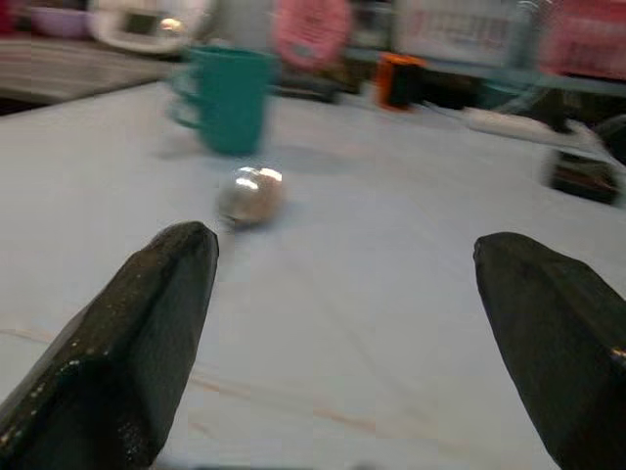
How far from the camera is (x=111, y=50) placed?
3.124 feet

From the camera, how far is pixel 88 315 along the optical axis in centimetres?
6.0

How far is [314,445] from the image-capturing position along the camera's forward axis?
0.467 feet

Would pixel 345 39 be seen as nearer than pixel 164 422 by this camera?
No

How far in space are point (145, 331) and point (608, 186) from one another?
19.82 inches

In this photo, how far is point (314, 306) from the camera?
20.7 cm

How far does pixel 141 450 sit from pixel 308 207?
0.829ft

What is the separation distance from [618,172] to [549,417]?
1.856 ft

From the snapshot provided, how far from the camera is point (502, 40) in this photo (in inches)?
28.13

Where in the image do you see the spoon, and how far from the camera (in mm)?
[248, 193], 272 mm

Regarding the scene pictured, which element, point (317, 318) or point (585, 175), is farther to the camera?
point (585, 175)

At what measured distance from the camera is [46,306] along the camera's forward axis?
0.621ft

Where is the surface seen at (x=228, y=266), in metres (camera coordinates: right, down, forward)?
(-0.050, 0.023, 0.230)

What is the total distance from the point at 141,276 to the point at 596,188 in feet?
1.558

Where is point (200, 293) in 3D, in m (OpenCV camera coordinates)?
(-0.025, 0.014, 0.087)

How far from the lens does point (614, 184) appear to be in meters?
0.431

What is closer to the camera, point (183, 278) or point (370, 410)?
point (183, 278)

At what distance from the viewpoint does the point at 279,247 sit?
0.254 m
